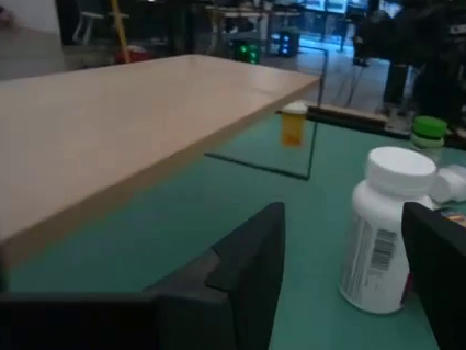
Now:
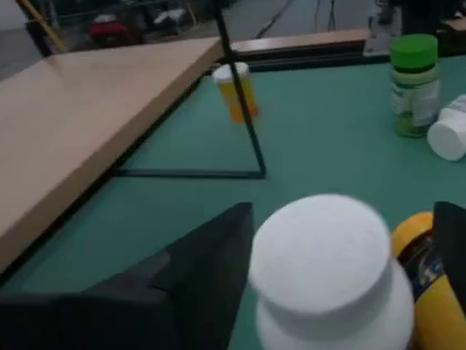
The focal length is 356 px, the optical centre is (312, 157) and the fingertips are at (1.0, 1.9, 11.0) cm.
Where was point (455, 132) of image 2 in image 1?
[448, 182]
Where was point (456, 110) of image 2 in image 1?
[450, 171]
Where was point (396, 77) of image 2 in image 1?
[414, 140]
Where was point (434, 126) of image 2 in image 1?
[435, 175]
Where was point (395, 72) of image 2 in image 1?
[414, 137]
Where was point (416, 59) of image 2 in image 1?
[432, 130]
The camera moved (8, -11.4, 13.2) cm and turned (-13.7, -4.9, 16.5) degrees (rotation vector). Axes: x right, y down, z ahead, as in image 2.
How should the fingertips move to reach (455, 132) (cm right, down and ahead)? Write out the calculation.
In image 1: (448, 182)
Lens distortion: small
Corrected for the turn = (448, 182) rotated by (13.7, 4.9, -16.5) degrees = (477, 49)
Shift in y = 49 - 132 = -83 px
Pixels from centre = 49 - 157 = -108 px
Depth = (focal length × move down - pixels from centre × move ahead) / shift = (356 × (-11.4) - (-108) × 13.2) / (-83) = (-4058.4 - (-1425.6)) / (-83) = -2632.8 / (-83) = 31.7 cm
Right of the camera = (x - centre x) × depth / focal length = (455 - 312) × 31.7 / 356 = 12.7 cm
Down from the camera = (y - centre y) × depth / focal length = (132 - 157) × 31.7 / 356 = -2.2 cm
From the fingertips = (right, down, depth) - fingertips = (12.7, -2.2, 31.7) - (1.0, 1.9, 11.0) = (11.7, -4.1, 20.7) cm
Between the fingers? no
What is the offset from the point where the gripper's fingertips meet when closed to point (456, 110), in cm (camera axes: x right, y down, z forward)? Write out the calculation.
In image 1: (450, 171)
Lens distortion: small
Corrected for the turn = (450, 171) rotated by (13.7, 4.9, -16.5) degrees = (477, 37)
Shift in y = 37 - 110 = -73 px
Pixels from centre = 37 - 157 = -120 px
Depth = (focal length × move down - pixels from centre × move ahead) / shift = (356 × (-11.4) - (-120) × 13.2) / (-73) = (-4058.4 - (-1584)) / (-73) = -2474.4 / (-73) = 33.9 cm
Right of the camera ≈ 13.9 cm
Down from the camera ≈ -4.6 cm
From the fingertips = (right, down, depth) - fingertips = (13.9, -4.6, 33.9) - (1.0, 1.9, 11.0) = (12.9, -6.5, 22.9) cm
Between the fingers? no
